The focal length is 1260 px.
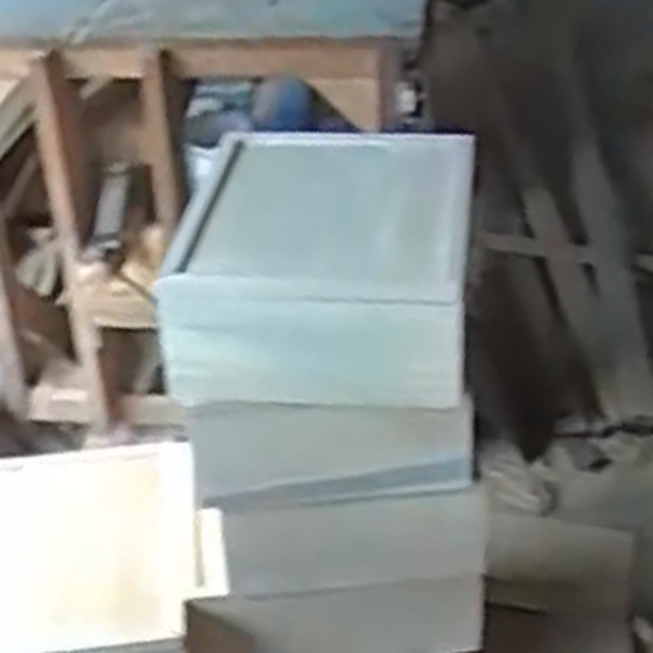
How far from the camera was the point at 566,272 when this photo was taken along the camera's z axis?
2426mm

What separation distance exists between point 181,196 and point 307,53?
0.312 meters

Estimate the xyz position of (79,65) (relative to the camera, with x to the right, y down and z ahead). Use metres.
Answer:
(-0.334, -0.353, 1.694)

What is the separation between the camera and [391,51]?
1.634 m

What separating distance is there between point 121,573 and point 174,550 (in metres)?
0.071

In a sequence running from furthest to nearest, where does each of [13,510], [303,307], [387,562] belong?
1. [13,510]
2. [387,562]
3. [303,307]

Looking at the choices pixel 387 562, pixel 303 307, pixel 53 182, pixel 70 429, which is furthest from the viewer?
pixel 70 429

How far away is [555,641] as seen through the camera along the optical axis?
5.723ft

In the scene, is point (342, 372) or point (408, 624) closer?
point (342, 372)

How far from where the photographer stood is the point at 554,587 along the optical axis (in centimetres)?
178.9

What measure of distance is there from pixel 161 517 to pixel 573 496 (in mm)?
686

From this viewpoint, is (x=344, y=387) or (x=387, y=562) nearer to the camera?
(x=344, y=387)

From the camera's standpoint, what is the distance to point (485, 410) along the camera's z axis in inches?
83.08

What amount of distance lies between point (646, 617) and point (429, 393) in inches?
26.56

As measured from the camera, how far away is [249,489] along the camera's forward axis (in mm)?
1343

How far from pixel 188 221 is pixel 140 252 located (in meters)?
0.098

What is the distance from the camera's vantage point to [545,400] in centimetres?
209.9

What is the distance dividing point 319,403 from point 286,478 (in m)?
0.103

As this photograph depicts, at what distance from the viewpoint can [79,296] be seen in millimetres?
1859

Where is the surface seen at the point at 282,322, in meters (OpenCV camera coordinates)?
(-0.043, -0.004, 1.234)

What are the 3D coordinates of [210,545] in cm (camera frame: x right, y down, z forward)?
(-12.7, 24.0, 140.1)

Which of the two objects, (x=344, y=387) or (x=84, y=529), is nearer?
(x=344, y=387)

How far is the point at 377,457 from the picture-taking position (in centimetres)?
131.5
